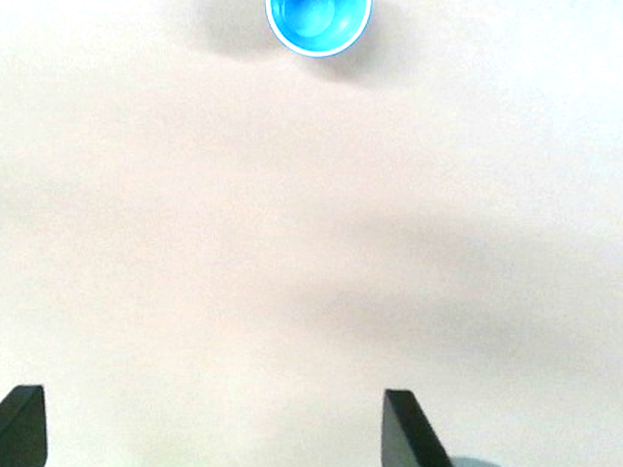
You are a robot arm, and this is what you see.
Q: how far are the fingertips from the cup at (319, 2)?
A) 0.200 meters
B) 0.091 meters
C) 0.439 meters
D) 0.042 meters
C)
